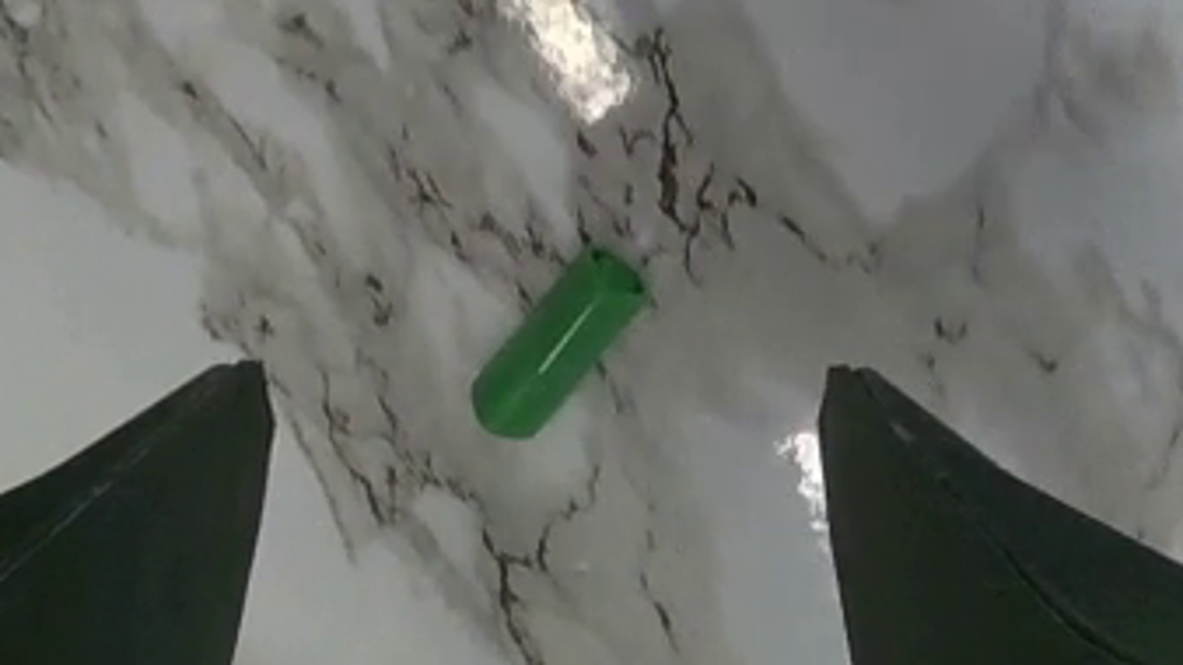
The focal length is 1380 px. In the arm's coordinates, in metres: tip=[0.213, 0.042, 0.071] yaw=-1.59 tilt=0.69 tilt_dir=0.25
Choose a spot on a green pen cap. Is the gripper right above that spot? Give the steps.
Green pen cap: pixel (579, 320)
Where the gripper would land: (640, 281)
Gap right in the image ≈ -0.008 m
Gap up in the image ≈ -0.005 m
Image right, in the arm's axes = (cos(yaw), sin(yaw)) = (cos(-1.59), sin(-1.59)) = (-0.019, -1.000)
Image up, in the arm's axes = (-sin(yaw), cos(yaw)) = (1.000, -0.019)
Move = gap right * image right + gap up * image up = -0.008 * (-0.019, -1.000) + (-0.005) * (1.000, -0.019) = (-0.005, 0.008) m
New position = tip + move = (0.213, 0.042) + (-0.005, 0.008) = (0.208, 0.050) m
Distance to move = sqrt((-0.005)^2 + 0.008^2) = 0.009 m
Lined up (within 0.02 m)? 0.009 < 0.02, so yes
